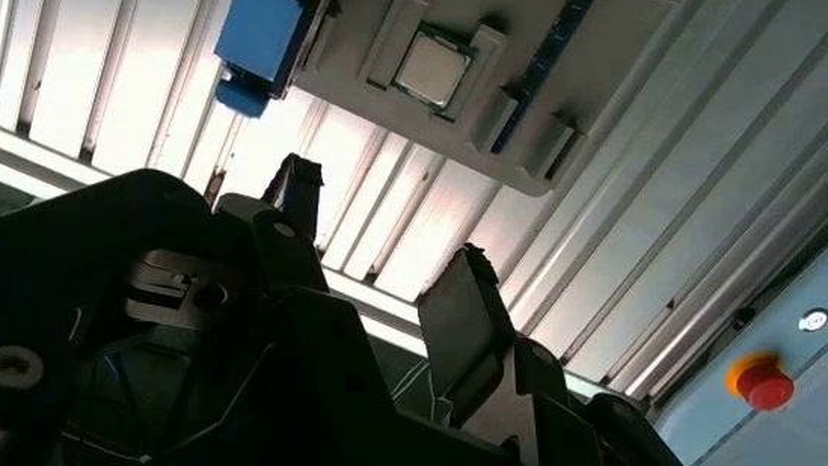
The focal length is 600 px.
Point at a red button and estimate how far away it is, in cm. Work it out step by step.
Position in the image: (765, 383)
Edges: (744, 356), (774, 410)
Size in the image = √((774 − 744)² + (410 − 356)²) = 62 px
Real size ≈ 3.7 cm
Depth = focal length × real size ÷ size in the image = 600 × 3.7 ÷ 62 = 35.8 cm
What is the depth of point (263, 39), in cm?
18.7
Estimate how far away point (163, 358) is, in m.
1.474
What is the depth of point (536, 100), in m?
0.343
